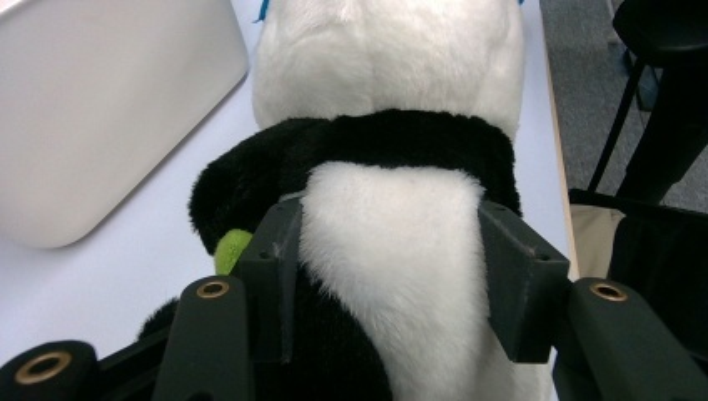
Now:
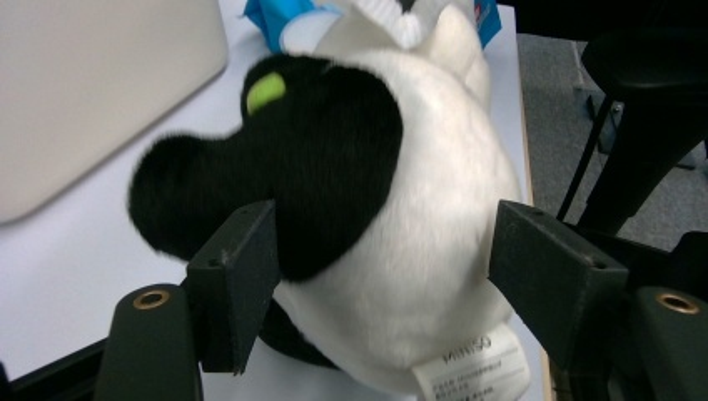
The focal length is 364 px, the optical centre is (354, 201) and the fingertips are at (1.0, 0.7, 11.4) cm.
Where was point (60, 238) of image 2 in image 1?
[115, 255]
